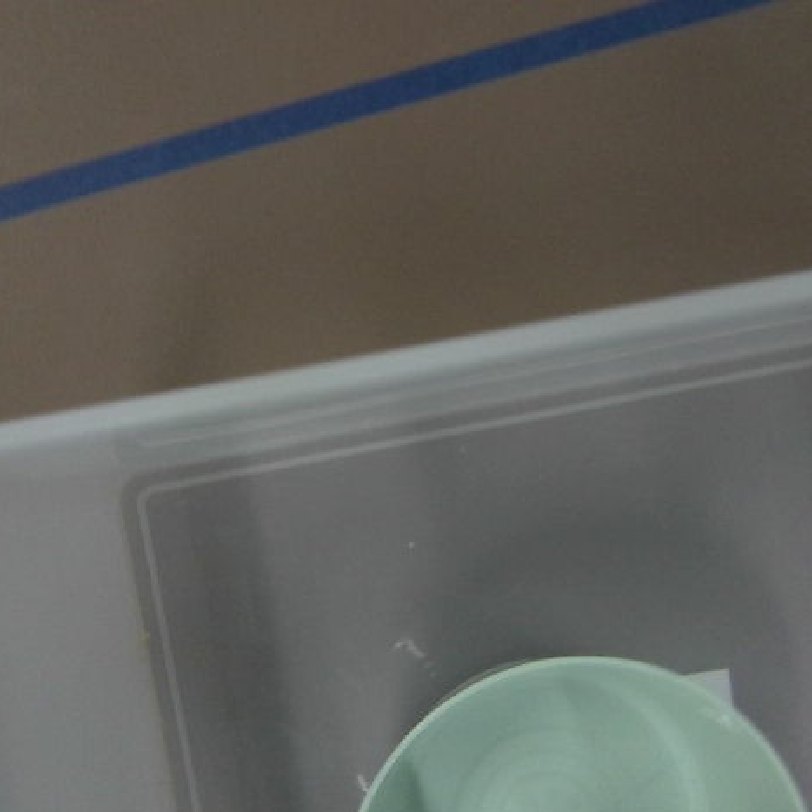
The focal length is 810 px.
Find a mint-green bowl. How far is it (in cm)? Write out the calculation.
Location: (557, 746)
Edge pixels: (400, 745), (769, 745)
Apparent size = 769 - 400 = 369 px
Real size ≈ 10.2 cm
Distance = focal length × real size / apparent size = 810 × 10.2 / 369 = 22.4 cm
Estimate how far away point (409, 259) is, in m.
0.248
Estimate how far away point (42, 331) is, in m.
0.246
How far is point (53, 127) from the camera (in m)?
0.246
